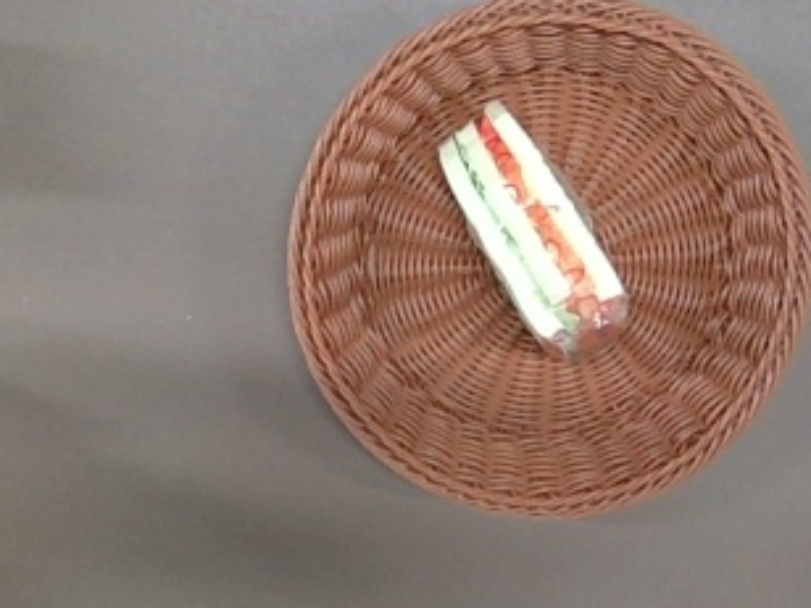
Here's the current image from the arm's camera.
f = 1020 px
Which edge of the photo, right or left, is the sandwich farther from?
Answer:
left
If I'm setting the round reddish-brown basket at (362, 306) down, will it need more room than the sandwich?
Answer:
yes
If only a small saucer is free to put one down on, which would fit on it more easily, the round reddish-brown basket at (362, 306) or the sandwich?
Answer:
the sandwich
Drag the sandwich horizontally toward the nearest side edge of the frame. Which of its sides is at the back, left or right?
Answer:
left
